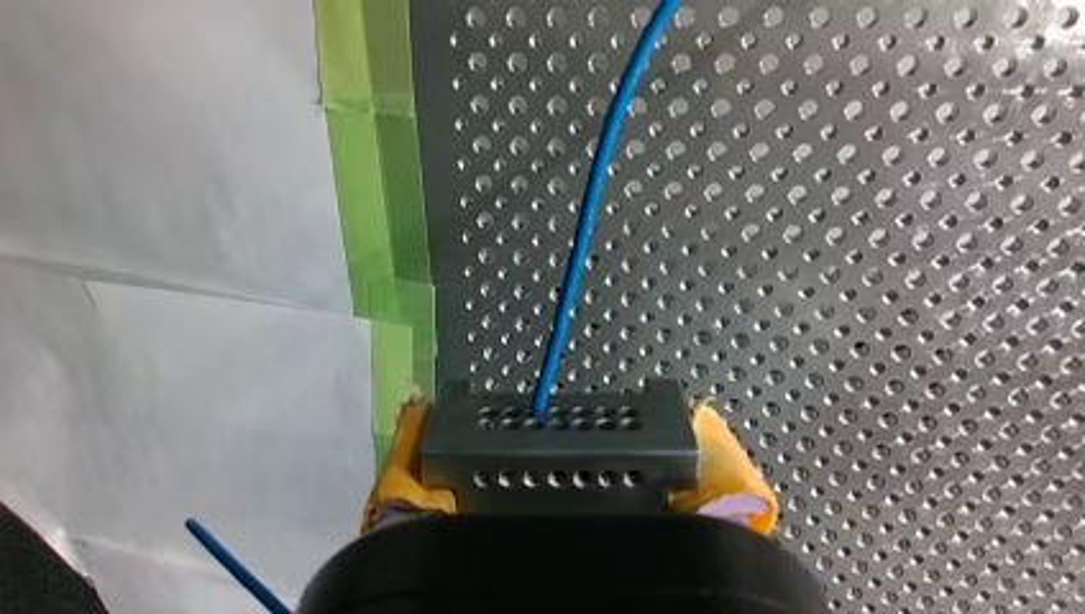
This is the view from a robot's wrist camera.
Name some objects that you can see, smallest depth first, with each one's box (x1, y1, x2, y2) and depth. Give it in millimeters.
- green tape: [317, 0, 438, 458]; 391 mm
- white paper sheet: [0, 0, 351, 312]; 441 mm
- white paper sheet: [0, 264, 374, 614]; 538 mm

